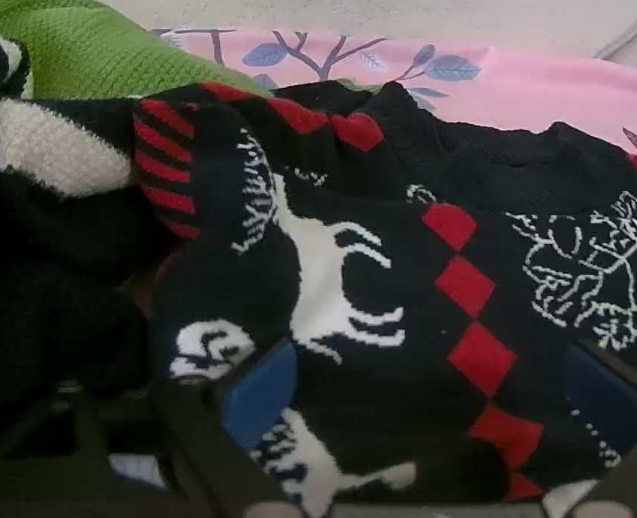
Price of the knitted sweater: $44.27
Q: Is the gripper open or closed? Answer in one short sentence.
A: The gripper is open.
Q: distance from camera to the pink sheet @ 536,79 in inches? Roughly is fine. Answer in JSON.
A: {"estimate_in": 15}
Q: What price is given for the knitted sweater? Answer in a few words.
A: $44.27
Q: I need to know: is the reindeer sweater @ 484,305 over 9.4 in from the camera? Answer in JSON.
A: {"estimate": false}
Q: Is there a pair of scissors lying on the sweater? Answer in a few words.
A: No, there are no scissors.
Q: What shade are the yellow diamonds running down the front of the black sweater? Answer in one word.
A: Red
